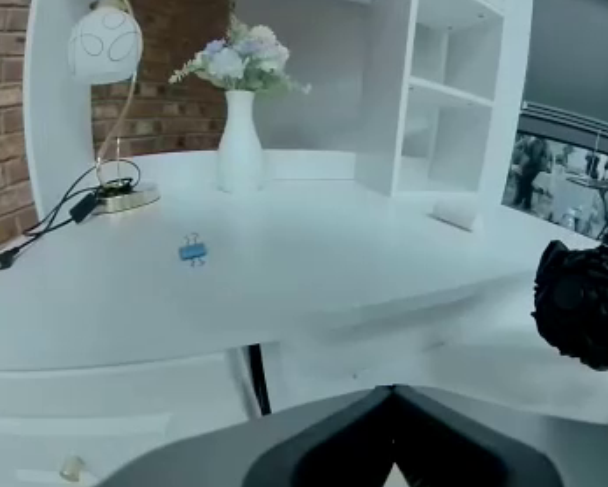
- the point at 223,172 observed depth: 55.8 centimeters.
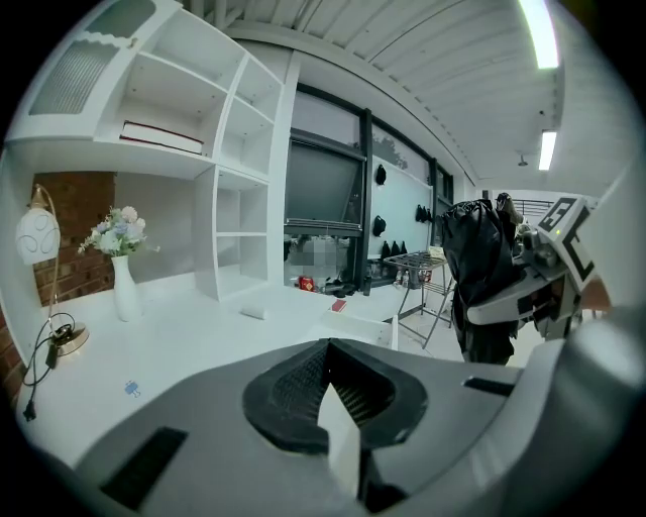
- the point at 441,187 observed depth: 245.8 centimeters.
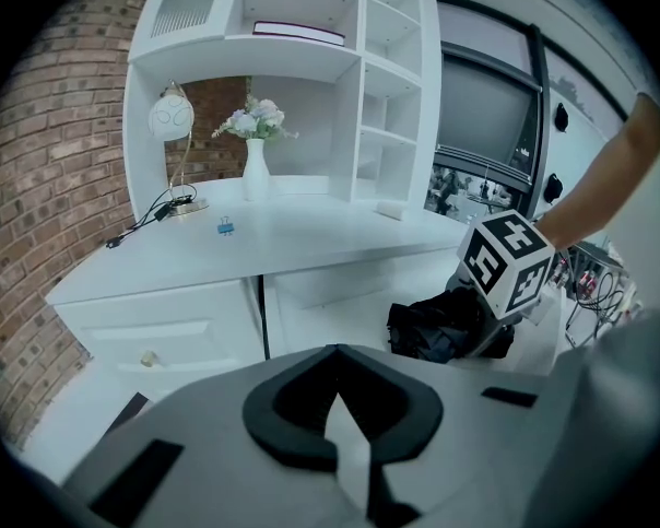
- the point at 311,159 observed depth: 85.6 centimeters.
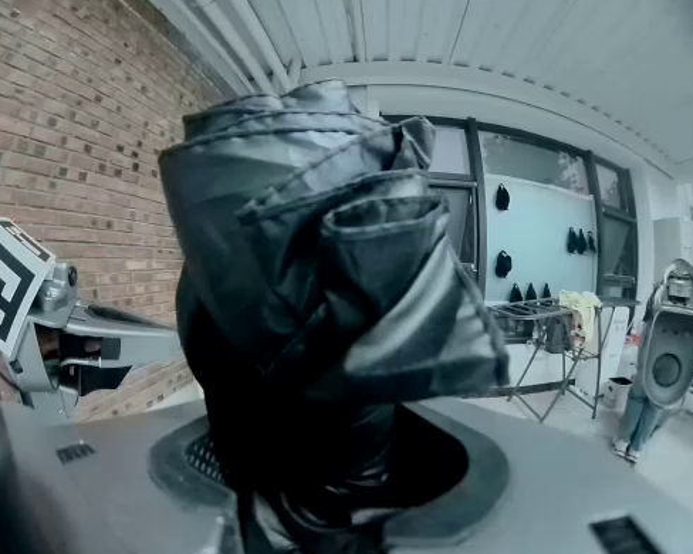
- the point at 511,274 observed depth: 180.8 centimeters.
